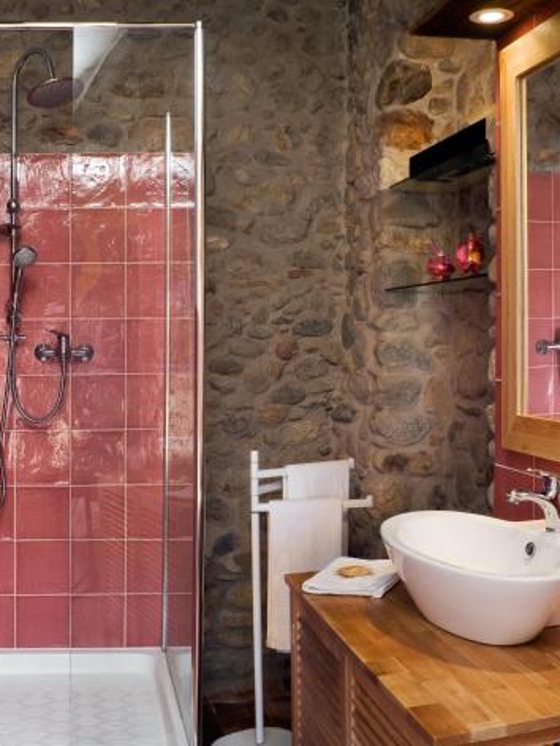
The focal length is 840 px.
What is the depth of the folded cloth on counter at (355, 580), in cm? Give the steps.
Edges: (308, 578), (396, 583)
True size: about 22.4 cm
Apparent size = sqrt((396 - 308)^2 + (583 - 578)^2) = 88 px
Distance = focal length * true size / apparent size = 840 * 22.4 / 88 = 213.8 cm
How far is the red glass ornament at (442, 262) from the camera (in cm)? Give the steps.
Edges: (439, 247), (439, 281)
True size: about 11.0 cm
Apparent size = 281 - 247 = 34 px
Distance = focal length * true size / apparent size = 840 * 11.0 / 34 = 271.8 cm
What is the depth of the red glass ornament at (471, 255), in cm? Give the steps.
Edges: (470, 233), (470, 273)
True size: about 12.7 cm
Apparent size = 273 - 233 = 40 px
Distance = focal length * true size / apparent size = 840 * 12.7 / 40 = 266.7 cm
